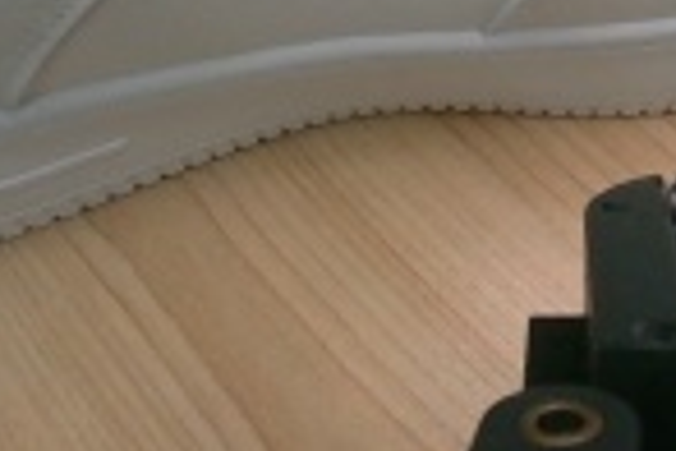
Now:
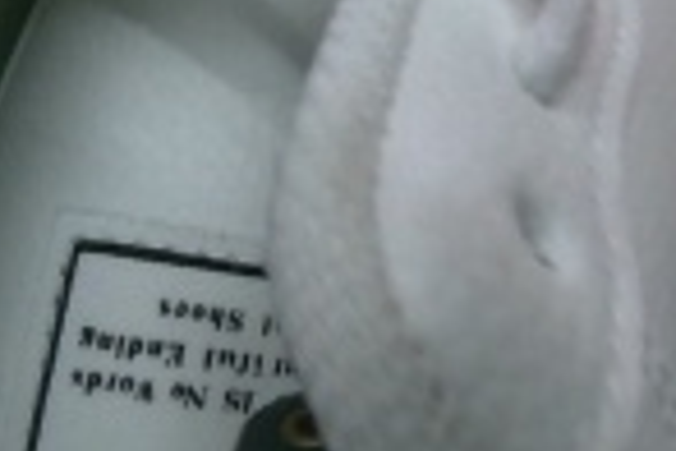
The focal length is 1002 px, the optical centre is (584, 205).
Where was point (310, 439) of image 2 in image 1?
on the gripper
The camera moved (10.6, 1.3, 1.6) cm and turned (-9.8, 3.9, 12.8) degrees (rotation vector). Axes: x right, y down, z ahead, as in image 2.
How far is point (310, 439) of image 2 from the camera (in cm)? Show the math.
Same point in image 1: it moves with the camera, so can't triangulate
Estimated depth ≈ 7.3 cm
